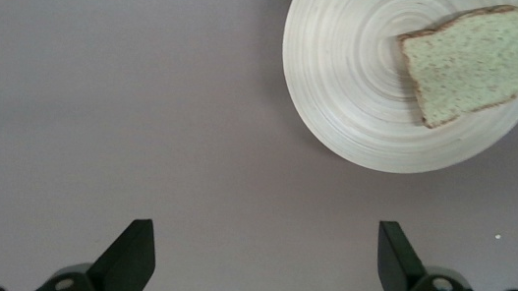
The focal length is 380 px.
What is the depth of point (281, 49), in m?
0.46
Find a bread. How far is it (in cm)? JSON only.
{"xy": [471, 65], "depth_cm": 43.1}
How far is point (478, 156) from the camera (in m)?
0.51
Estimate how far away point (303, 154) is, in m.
0.51
